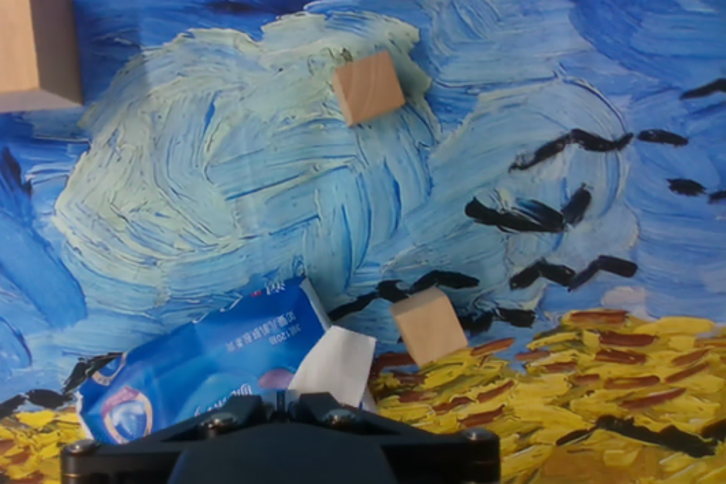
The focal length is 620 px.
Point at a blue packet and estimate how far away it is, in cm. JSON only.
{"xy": [234, 353], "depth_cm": 31.8}
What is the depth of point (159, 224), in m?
0.355
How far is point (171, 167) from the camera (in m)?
0.353
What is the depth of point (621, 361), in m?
0.363
